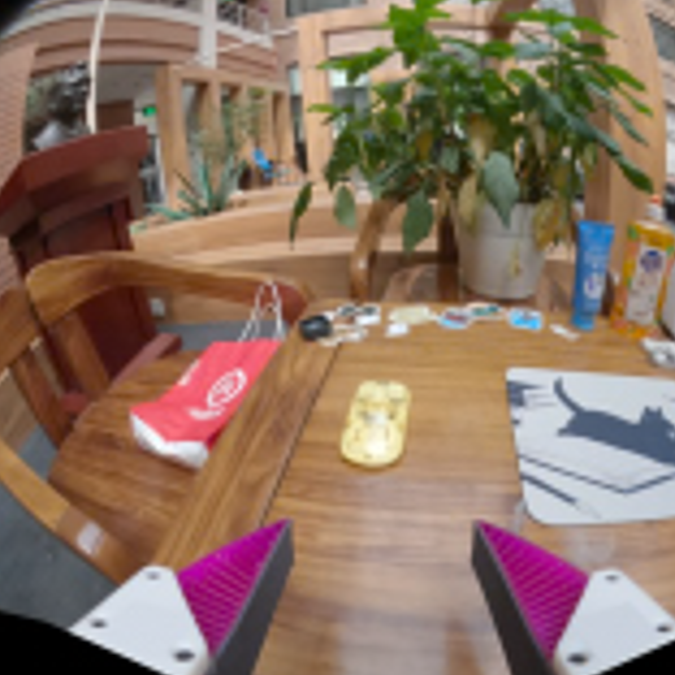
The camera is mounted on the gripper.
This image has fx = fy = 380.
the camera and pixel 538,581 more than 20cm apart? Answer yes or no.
no
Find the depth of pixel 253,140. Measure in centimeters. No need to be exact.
568cm from the camera.
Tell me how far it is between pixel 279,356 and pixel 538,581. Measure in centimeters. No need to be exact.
roughly 42cm
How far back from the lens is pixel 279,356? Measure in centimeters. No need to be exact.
48cm or so.
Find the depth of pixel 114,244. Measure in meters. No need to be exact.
1.35m or so.
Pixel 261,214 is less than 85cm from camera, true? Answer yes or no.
no
